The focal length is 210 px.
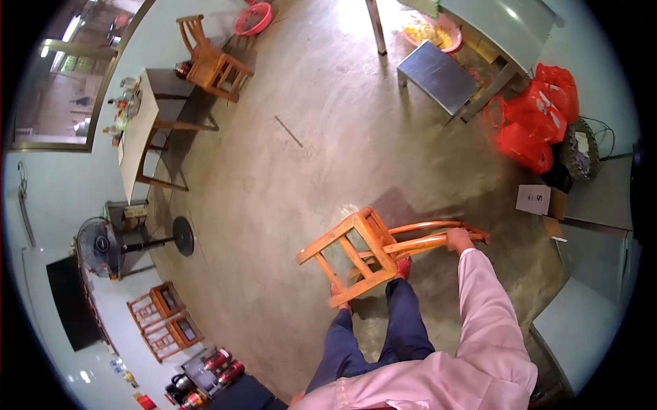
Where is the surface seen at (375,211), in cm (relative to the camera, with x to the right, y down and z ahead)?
(24.5, 9.7, 104.6)

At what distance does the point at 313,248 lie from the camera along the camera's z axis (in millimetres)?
795

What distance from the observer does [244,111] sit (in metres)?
1.370

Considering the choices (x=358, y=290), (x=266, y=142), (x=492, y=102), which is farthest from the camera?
(x=266, y=142)

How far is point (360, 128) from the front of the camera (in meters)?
1.111

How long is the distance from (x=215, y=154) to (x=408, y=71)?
1413 millimetres

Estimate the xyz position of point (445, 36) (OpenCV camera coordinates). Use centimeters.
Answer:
(72.5, -95.4, 86.6)

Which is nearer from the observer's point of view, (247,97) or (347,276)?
(347,276)

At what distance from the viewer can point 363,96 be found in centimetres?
109.2

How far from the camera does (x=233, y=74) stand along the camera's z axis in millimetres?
1456

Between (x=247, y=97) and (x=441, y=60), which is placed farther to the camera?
(x=247, y=97)

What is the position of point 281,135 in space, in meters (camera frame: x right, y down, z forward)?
(-0.283, -0.352, 1.256)

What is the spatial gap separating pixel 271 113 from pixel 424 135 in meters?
0.949

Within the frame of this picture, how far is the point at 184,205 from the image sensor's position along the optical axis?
162.0cm

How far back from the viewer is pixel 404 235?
101.3 centimetres

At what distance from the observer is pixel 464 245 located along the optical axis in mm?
508

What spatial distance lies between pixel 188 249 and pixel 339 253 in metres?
1.442

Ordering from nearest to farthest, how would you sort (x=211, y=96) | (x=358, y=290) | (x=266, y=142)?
1. (x=358, y=290)
2. (x=266, y=142)
3. (x=211, y=96)

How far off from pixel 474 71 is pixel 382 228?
103.3 centimetres

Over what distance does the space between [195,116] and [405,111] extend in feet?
5.797

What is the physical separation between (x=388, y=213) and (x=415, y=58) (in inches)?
32.07

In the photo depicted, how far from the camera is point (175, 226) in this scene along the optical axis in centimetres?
168.6

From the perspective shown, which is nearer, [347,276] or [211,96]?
[347,276]
